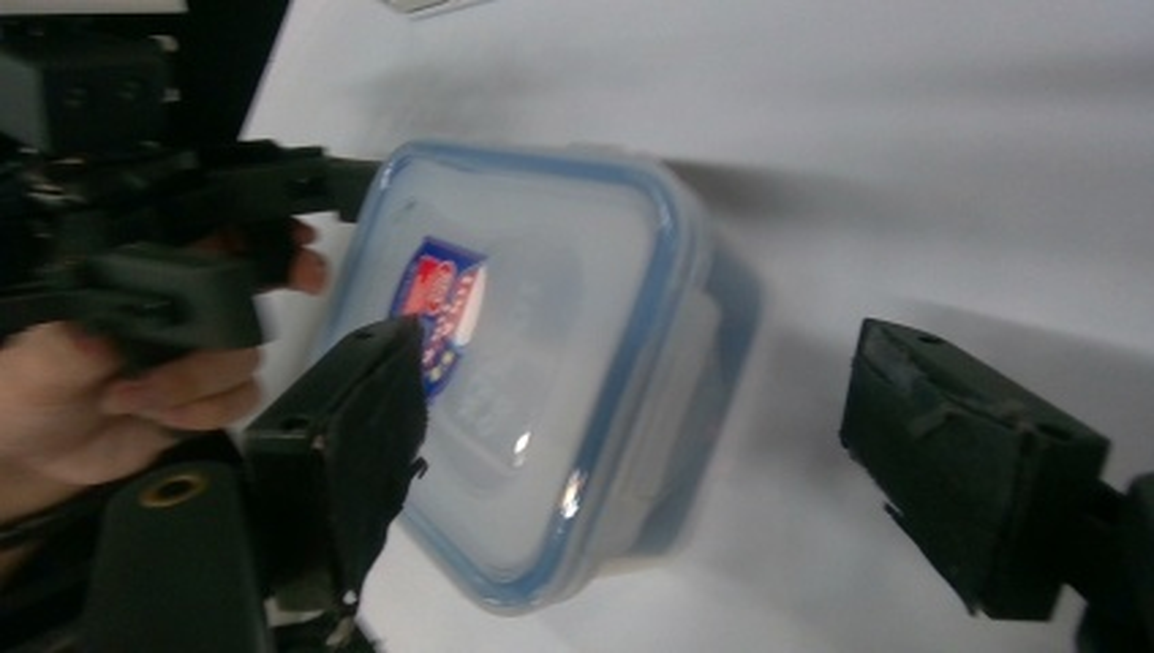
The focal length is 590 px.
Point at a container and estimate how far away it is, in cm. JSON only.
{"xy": [540, 248], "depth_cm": 12.6}
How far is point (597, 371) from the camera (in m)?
0.108
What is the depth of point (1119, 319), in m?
0.100
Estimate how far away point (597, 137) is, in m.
0.199
